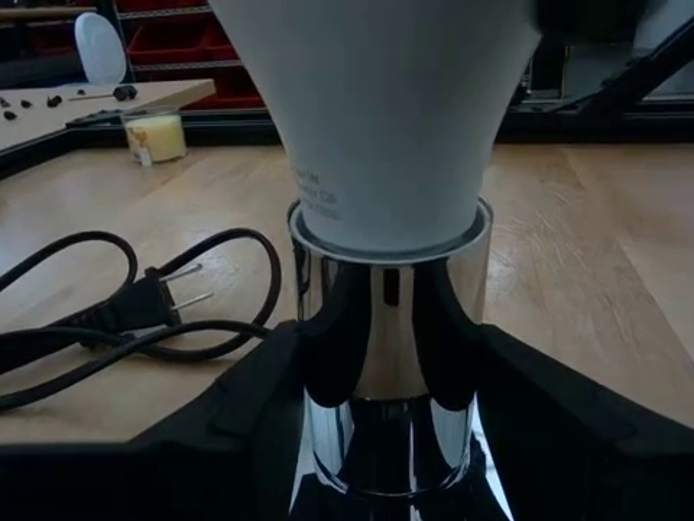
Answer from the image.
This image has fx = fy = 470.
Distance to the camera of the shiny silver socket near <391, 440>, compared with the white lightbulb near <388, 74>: farther.
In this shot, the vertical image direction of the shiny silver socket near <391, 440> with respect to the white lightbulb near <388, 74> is down.
